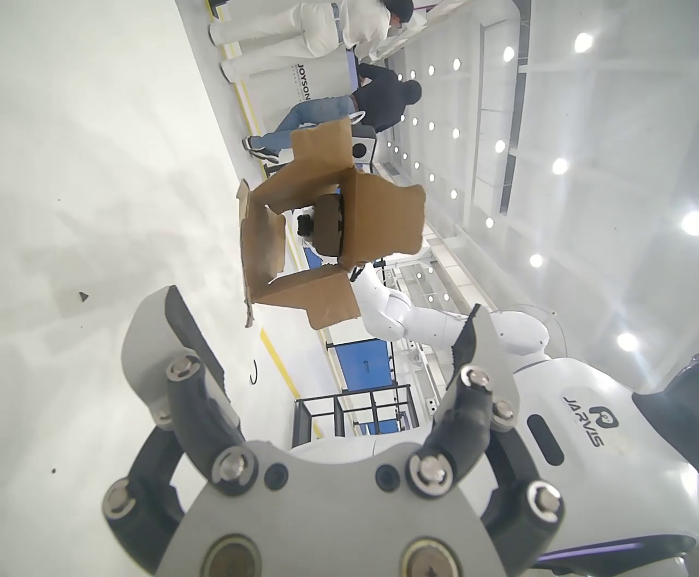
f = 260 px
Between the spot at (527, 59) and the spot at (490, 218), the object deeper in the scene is the spot at (490, 218).
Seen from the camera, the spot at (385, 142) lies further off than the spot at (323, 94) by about 398 cm.
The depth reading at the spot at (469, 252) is 496 cm.
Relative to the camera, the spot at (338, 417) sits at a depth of 240 cm.
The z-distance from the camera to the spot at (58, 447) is 16 cm.
